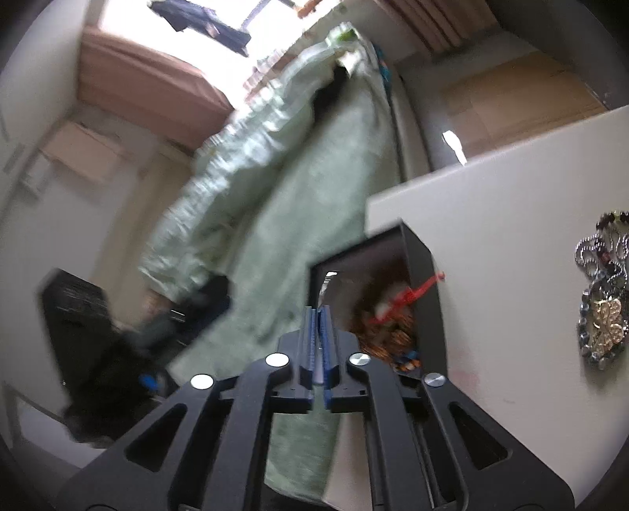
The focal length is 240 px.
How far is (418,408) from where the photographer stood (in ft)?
0.20

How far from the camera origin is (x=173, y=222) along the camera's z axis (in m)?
1.17

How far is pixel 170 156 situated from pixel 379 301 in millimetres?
2587

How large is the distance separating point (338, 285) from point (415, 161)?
1.653 ft

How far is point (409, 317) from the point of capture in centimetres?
16.4

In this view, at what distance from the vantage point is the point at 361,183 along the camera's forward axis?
355 mm

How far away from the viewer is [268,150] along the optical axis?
598 millimetres

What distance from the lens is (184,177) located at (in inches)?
82.54

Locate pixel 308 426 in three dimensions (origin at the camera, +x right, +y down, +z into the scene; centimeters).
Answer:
(-0.8, 19.8, 22.2)

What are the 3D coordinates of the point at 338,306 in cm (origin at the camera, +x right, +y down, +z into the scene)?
(2.2, 5.3, 22.9)

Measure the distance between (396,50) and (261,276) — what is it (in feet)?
5.16

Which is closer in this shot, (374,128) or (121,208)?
(374,128)

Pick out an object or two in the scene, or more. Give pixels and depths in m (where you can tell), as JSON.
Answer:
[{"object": "thin silvery wire hoop", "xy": [324, 287]}, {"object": "box", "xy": [429, 299], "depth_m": 0.160}]

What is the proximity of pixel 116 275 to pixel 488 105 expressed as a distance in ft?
8.99

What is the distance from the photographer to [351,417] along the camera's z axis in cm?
19.1

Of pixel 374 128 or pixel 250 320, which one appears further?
pixel 374 128

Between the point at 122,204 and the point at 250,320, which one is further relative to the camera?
the point at 122,204

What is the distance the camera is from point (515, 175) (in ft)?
0.52
